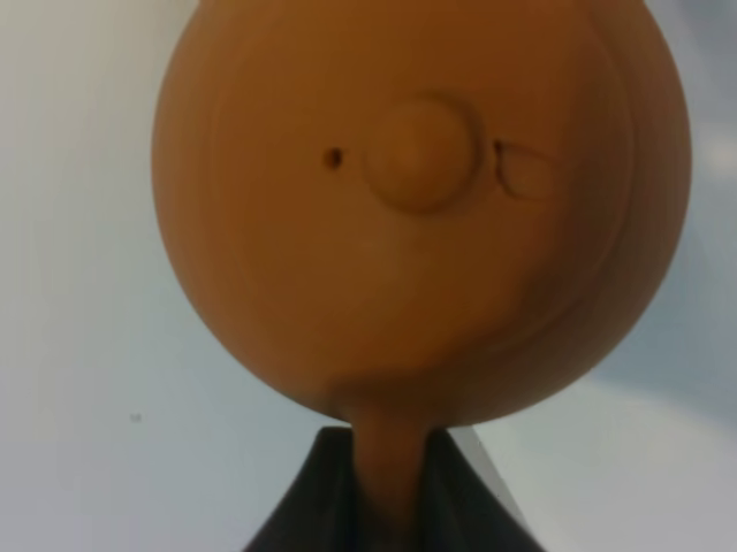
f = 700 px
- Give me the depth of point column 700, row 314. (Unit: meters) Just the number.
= 0.196
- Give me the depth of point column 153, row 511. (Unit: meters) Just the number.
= 0.329
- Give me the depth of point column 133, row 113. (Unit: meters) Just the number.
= 0.305
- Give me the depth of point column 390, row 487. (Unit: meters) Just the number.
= 0.096
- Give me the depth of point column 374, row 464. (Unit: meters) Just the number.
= 0.097
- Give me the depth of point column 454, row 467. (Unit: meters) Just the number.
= 0.088
